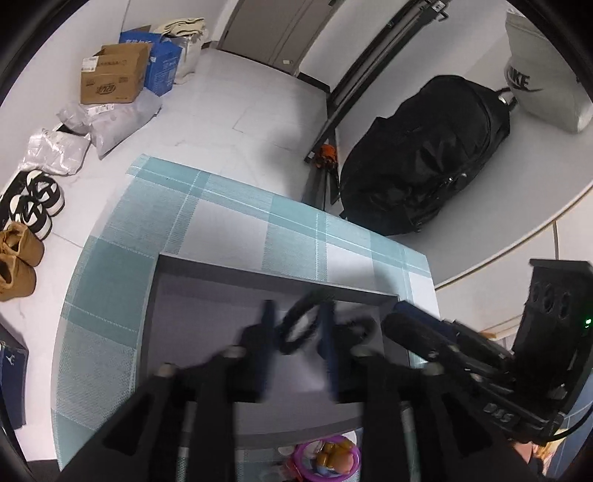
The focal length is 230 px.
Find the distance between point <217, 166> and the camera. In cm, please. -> 80.3 centimetres
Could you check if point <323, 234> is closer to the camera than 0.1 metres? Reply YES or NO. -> NO
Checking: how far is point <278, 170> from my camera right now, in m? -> 0.952 metres
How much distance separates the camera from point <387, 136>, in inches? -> 17.1 inches
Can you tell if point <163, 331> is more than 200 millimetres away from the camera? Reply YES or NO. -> NO
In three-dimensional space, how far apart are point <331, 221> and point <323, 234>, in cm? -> 2.7 centimetres
